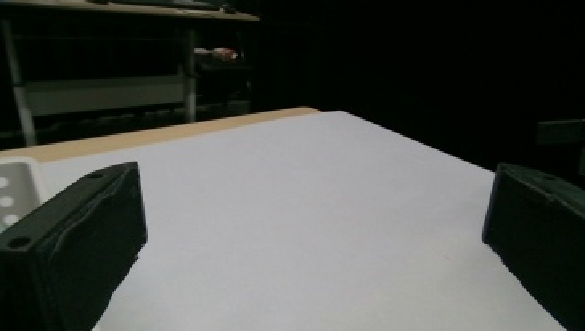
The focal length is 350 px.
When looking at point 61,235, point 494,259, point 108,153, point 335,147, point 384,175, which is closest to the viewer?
point 61,235

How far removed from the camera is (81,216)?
0.067 m

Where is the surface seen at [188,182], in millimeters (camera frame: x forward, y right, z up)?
(413, -123, -20)

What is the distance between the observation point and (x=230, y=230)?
1.119ft

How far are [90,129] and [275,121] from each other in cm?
169.8

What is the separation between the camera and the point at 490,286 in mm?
320

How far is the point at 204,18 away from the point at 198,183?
973 mm

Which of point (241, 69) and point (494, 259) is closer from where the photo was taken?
point (494, 259)

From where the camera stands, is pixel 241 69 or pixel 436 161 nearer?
pixel 436 161

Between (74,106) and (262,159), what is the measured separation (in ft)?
4.805

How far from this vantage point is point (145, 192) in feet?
1.254

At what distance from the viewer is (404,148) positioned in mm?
616

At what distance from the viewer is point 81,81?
1551 millimetres

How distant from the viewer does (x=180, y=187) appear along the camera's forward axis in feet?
1.316

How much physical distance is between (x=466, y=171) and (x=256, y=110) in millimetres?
1188

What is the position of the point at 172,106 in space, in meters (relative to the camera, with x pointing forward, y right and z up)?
(2.328, -0.799, 0.391)

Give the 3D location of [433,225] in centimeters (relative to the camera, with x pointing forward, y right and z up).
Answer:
(40.2, 16.2, -7.0)

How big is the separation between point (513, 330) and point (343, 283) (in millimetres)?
139

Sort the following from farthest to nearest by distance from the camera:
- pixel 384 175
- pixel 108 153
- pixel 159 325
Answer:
pixel 384 175 → pixel 108 153 → pixel 159 325

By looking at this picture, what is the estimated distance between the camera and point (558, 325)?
0.943ft

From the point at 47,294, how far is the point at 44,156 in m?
0.489

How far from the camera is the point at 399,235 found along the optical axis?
0.374m

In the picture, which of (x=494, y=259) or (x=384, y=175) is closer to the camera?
(x=494, y=259)
